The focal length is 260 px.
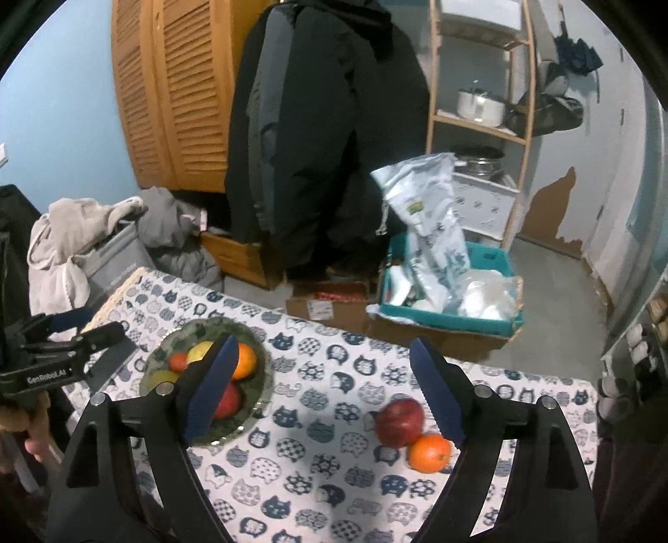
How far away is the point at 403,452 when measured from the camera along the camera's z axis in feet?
0.968

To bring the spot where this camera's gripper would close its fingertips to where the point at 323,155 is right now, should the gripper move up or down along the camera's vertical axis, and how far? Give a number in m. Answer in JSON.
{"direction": "up", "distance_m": 0.281}

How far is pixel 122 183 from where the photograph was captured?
932 millimetres

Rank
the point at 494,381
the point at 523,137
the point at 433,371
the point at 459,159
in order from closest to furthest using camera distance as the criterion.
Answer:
the point at 433,371 → the point at 494,381 → the point at 523,137 → the point at 459,159

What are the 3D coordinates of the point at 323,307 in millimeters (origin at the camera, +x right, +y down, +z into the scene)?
(1, 117, 805)

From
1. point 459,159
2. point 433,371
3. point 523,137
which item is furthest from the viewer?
point 459,159

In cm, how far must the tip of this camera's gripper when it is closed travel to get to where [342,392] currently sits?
28.3

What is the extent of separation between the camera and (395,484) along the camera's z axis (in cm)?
25.7

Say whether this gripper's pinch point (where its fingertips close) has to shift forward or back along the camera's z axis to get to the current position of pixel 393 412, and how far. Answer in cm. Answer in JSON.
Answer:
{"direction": "forward", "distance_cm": 16.5}

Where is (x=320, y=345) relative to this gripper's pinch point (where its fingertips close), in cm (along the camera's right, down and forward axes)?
(-0.6, 8.9, 29.0)

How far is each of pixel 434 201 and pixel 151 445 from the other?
0.629 metres

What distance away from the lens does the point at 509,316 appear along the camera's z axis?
0.458 meters

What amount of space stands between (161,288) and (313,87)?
58.4 centimetres

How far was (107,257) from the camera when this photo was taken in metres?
0.511

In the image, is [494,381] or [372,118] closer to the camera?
[494,381]

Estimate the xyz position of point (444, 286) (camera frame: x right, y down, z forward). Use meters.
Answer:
(0.286, 0.039, 0.558)

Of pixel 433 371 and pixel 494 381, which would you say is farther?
pixel 494 381

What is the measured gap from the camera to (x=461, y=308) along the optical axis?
0.515 meters

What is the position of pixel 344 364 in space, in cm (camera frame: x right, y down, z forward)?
(3.5, 15.2, 39.9)

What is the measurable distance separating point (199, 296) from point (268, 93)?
1.595ft

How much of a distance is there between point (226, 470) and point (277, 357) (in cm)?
21.6

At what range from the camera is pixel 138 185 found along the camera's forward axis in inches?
39.89

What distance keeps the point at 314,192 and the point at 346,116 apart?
19.0 cm

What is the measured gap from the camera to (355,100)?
1.564 feet

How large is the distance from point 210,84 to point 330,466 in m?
0.921

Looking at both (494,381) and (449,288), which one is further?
(449,288)

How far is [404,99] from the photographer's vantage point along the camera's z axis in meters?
0.554
